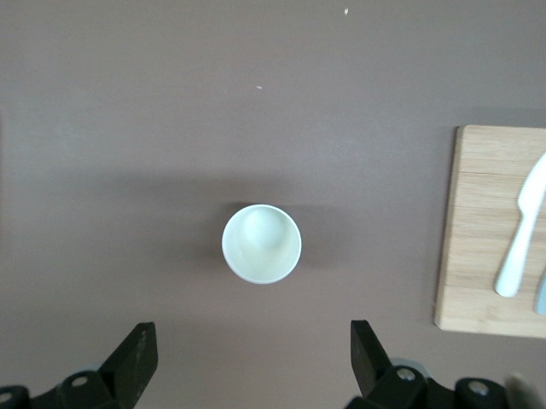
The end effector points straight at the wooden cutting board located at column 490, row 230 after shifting 26 cm to the right and 1 cm up.
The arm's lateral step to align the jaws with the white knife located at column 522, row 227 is 29 cm to the right.
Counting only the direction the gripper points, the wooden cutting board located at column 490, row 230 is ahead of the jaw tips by 21 cm.
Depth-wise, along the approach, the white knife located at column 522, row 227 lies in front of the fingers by 20 cm.
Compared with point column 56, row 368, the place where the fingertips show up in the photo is higher.
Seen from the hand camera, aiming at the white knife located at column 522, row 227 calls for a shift up.
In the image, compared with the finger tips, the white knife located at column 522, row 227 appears higher.
